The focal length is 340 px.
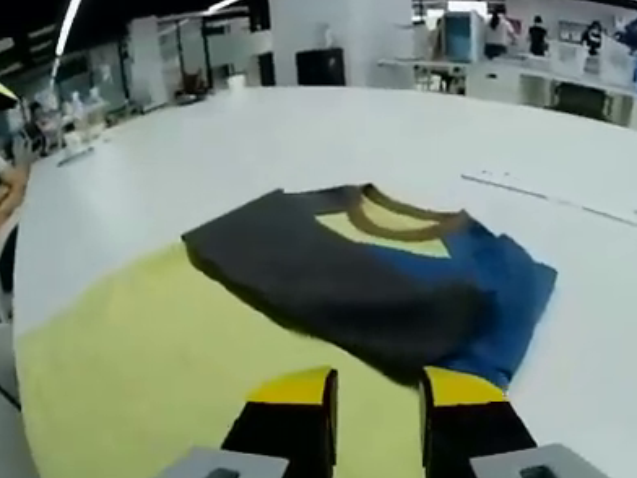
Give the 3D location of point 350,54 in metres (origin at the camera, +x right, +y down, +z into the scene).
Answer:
(0.221, -1.561, 2.615)

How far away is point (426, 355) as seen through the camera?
20.4cm

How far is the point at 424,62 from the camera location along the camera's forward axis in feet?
7.06

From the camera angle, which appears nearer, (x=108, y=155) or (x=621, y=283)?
(x=621, y=283)

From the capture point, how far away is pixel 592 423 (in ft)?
0.43

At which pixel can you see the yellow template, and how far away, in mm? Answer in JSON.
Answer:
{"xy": [142, 382], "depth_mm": 216}

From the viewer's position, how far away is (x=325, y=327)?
242 mm

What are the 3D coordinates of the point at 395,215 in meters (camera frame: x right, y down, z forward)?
(0.083, -0.025, 0.366)

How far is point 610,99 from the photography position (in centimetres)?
197.3

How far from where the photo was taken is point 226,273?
305 millimetres

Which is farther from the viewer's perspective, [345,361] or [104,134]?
[104,134]

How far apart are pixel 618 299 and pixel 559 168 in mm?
307

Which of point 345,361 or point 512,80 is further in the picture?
point 512,80

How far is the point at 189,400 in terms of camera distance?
20.3 centimetres

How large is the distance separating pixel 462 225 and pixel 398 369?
0.590 feet

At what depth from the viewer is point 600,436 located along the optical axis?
12.3 cm

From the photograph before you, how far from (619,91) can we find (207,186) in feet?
7.28

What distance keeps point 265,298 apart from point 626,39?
6262mm
